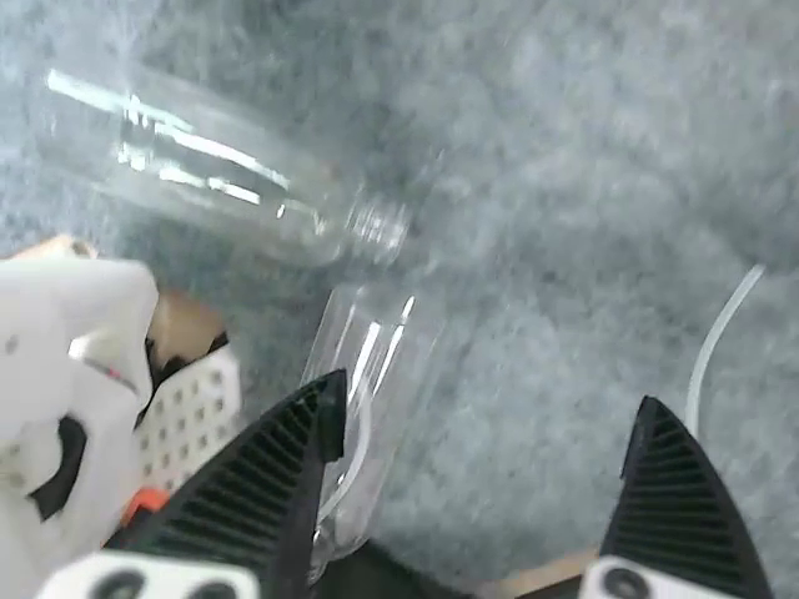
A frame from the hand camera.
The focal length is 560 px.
the bottle seen at (x=162, y=144) - width: 5 cm
estimated depth of the bottle seen at (x=162, y=144): 20 cm
the bottle seen at (x=162, y=144) estimated length: 15 cm
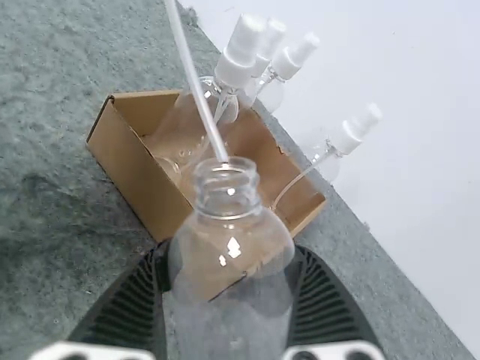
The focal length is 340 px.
the white cap seen at (x=290, y=59) - width: 2 cm
estimated depth of the white cap seen at (x=290, y=59): 28 cm
the white cap seen at (x=290, y=59) estimated length: 4 cm
